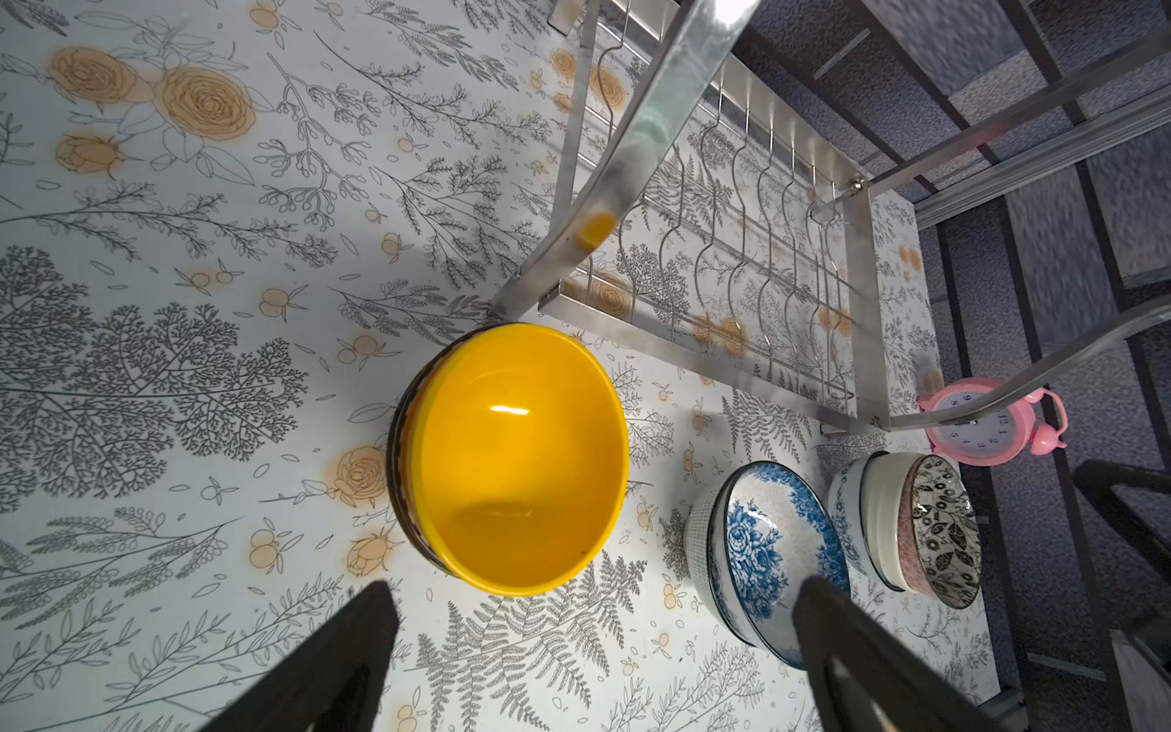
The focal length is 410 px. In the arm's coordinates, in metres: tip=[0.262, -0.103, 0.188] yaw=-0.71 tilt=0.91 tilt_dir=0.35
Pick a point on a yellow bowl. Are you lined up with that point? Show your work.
Yellow bowl: pixel (514, 438)
Where the gripper would land if lowered vertically: (432, 536)
Offset right in the image ≈ 0.030 m
Offset up in the image ≈ 0.050 m
Image right, in the arm's axes = (cos(yaw), sin(yaw)) = (cos(-0.71), sin(-0.71)) = (0.758, -0.652)
Image up, in the arm's axes = (-sin(yaw), cos(yaw)) = (0.652, 0.758)
Move = offset right · image right + offset up · image up = 0.030 · (0.758, -0.652) + 0.050 · (0.652, 0.758) = (0.055, 0.018) m
New position = tip + move = (0.262, -0.103) + (0.055, 0.018) = (0.317, -0.085) m
Length of the move = √(0.055² + 0.018²) = 0.058 m
Lined up (within 0.02 m)? 0.058 ≥ 0.02, so no
